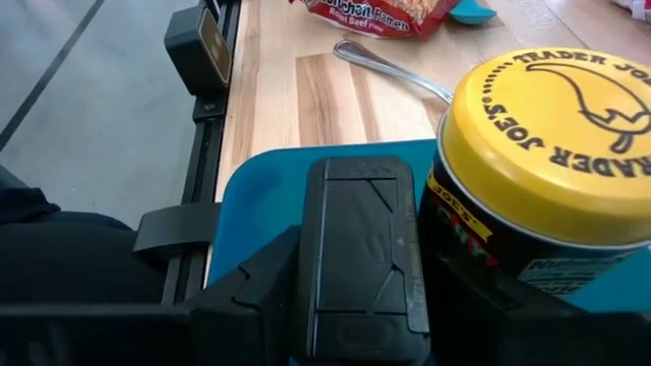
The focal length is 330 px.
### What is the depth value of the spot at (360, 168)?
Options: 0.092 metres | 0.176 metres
0.092 metres

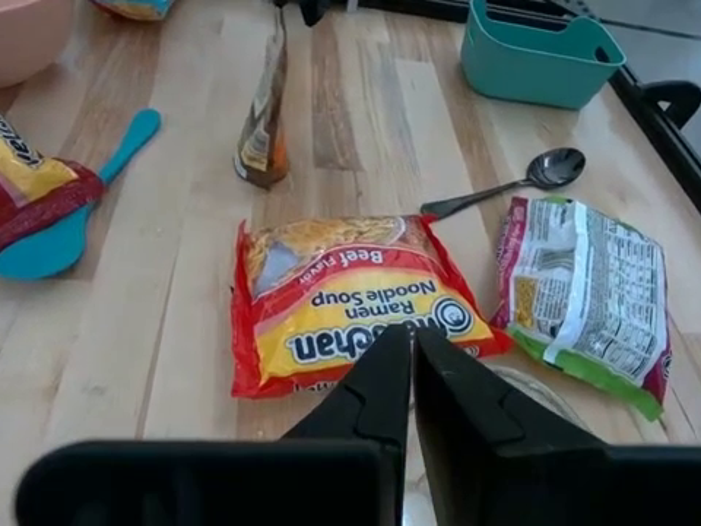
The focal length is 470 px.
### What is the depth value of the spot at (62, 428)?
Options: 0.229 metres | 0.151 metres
0.229 metres

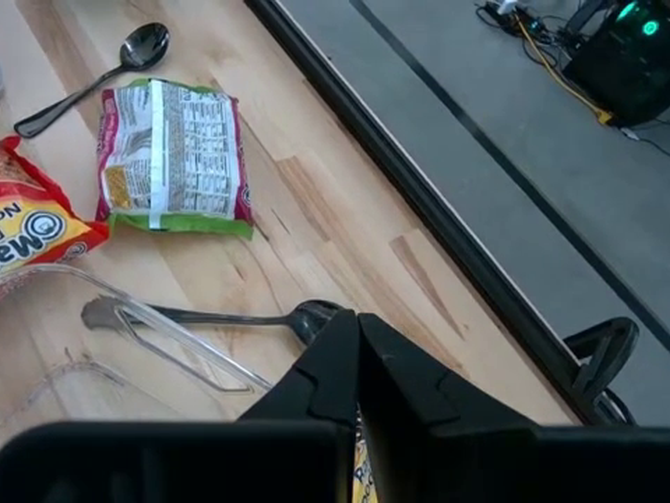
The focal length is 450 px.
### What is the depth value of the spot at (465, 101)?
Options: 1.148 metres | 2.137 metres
2.137 metres

